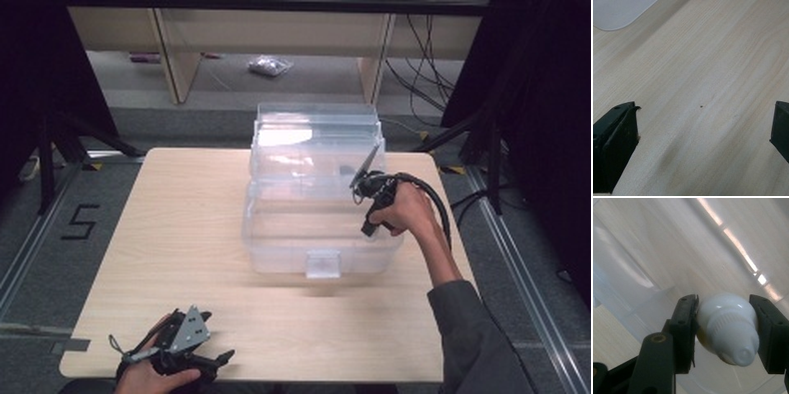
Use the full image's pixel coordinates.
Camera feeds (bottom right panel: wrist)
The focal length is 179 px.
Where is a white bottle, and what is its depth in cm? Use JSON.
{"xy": [728, 329], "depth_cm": 7.3}
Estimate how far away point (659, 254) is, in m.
0.200
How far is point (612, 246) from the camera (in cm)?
19.8
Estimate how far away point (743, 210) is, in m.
0.194
